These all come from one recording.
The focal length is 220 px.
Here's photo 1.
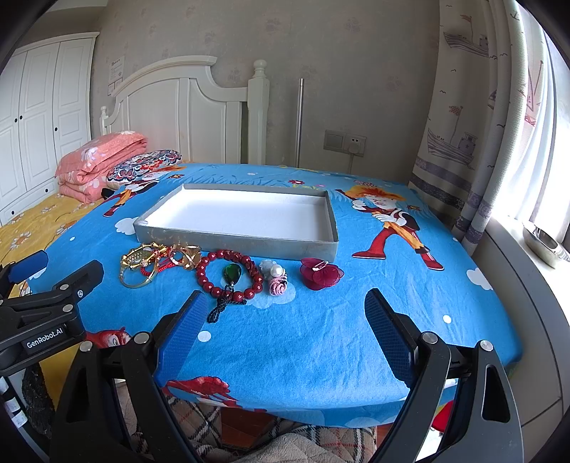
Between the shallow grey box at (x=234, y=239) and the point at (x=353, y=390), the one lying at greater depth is the shallow grey box at (x=234, y=239).
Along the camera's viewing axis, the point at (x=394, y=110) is 28.2in out.
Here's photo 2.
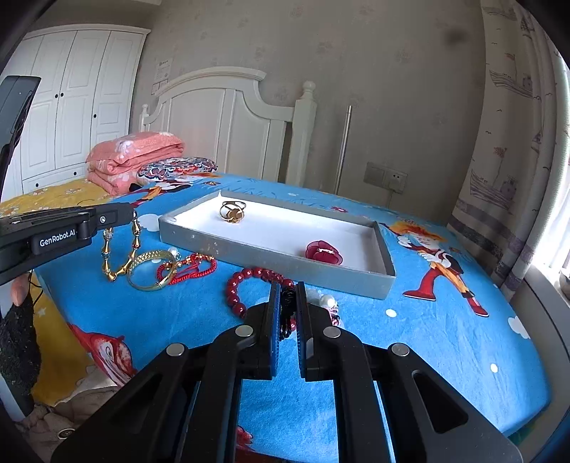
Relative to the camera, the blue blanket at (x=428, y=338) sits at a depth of 6.7in.
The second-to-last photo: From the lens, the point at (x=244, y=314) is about 8.1in away.
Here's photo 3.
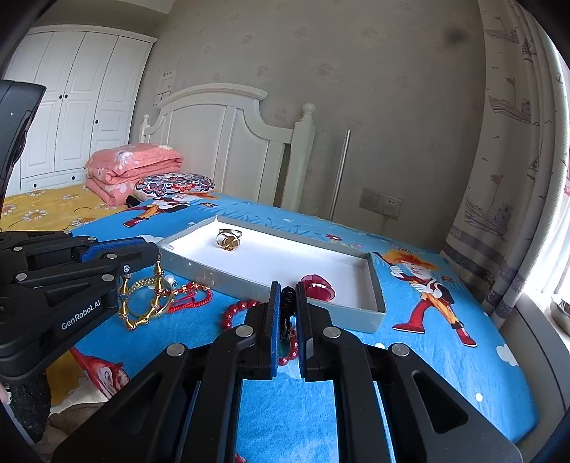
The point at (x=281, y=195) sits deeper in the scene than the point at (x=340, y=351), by 38.4in.
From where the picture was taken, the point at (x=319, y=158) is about 36.9in away.
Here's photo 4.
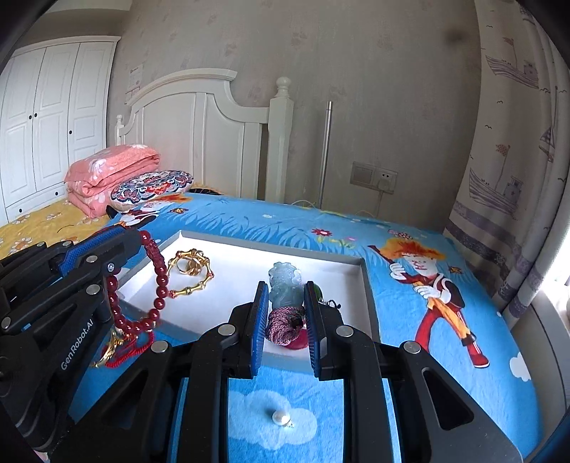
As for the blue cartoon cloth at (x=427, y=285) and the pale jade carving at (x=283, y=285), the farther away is the blue cartoon cloth.
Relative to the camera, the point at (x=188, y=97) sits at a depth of 35.6in.
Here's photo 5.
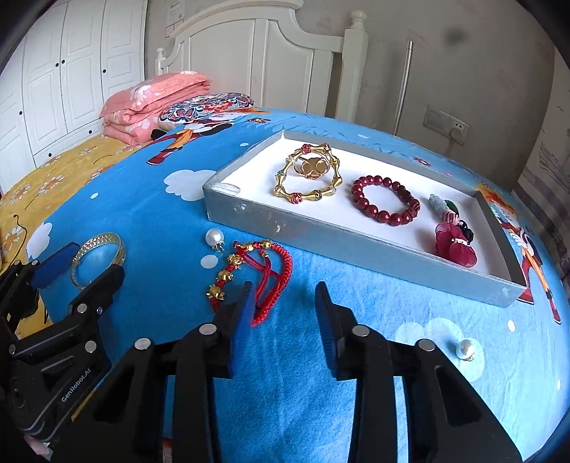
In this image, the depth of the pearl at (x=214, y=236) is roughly 6.0in.
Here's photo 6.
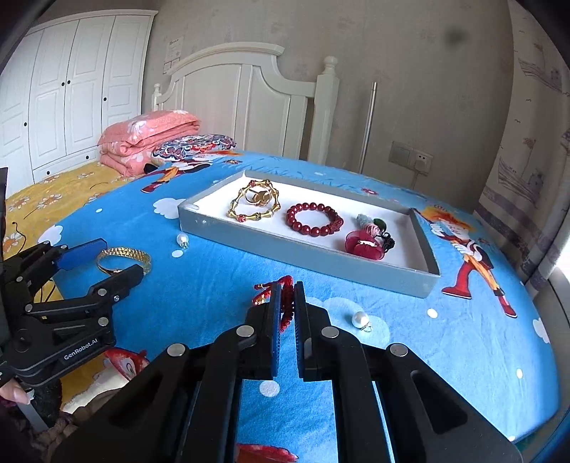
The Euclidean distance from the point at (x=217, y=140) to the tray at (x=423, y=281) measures 34.6in.
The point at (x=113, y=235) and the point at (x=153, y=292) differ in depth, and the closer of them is the point at (x=153, y=292).
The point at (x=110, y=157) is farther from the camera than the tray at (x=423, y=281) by 31.1in.
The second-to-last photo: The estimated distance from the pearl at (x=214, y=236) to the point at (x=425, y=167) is 10.3in.
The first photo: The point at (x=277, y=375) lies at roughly 6.0in from the camera.
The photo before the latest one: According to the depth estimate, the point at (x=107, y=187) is 8.6in from the camera.
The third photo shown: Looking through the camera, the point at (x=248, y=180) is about 42.3in away.
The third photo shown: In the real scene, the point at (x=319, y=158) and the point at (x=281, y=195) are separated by 9.9in, point to point.
